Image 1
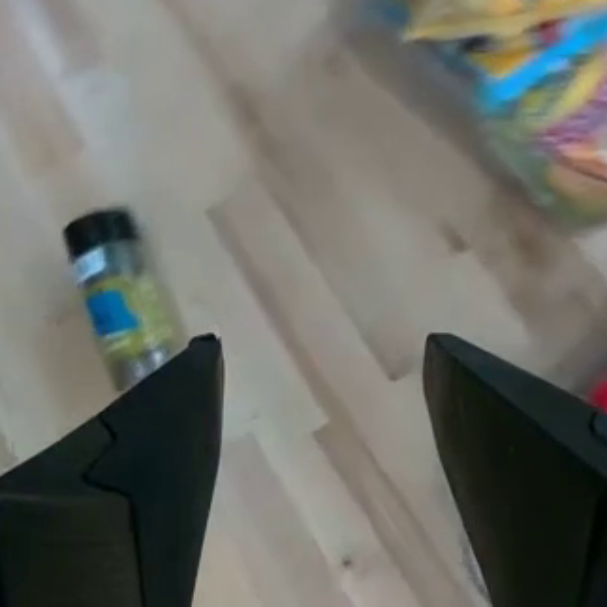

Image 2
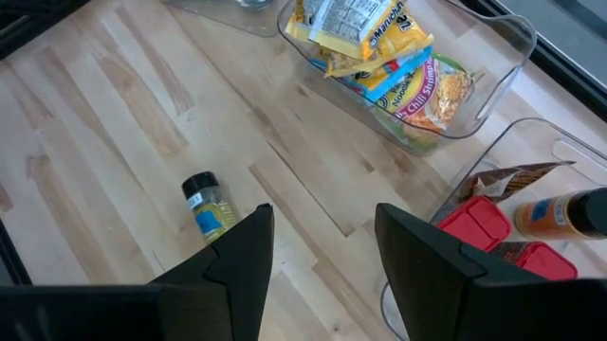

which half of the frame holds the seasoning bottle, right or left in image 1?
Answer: left
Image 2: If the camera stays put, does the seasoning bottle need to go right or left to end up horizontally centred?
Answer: right
